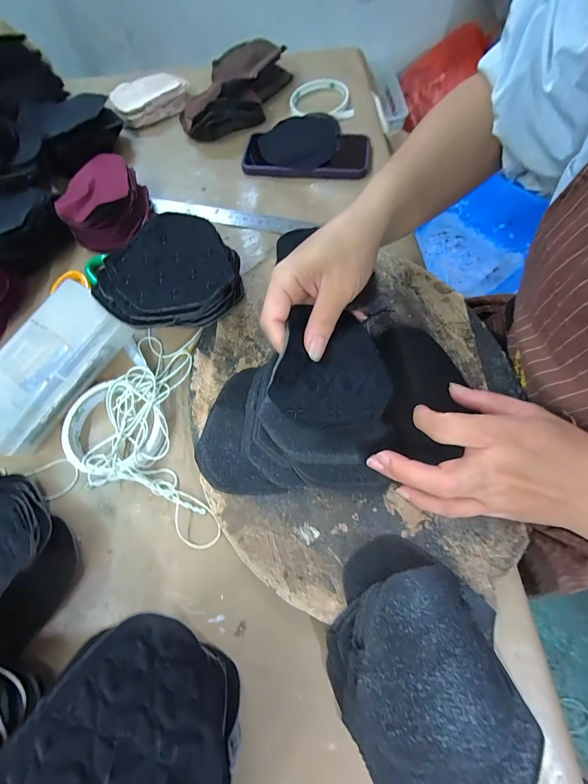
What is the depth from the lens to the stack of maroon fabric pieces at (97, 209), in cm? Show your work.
Edge pixels: (69, 230), (135, 172)
Actual size across the line of sight ≈ 10.8 cm
Size in the image = sqrt((135 - 69)^2 + (230 - 172)^2) = 88 px
Focal length ≈ 320 px
Distance = focal length * actual size / size in the image = 320 * 10.8 / 88 = 39.3 cm
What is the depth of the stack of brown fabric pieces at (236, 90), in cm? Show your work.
Edge pixels: (268, 40), (200, 142)
Actual size across the line of sight ≈ 18.6 cm
Size in the image = sqrt((268 - 200)^2 + (142 - 40)^2) = 123 px
Distance = focal length * actual size / size in the image = 320 * 18.6 / 123 = 48.4 cm
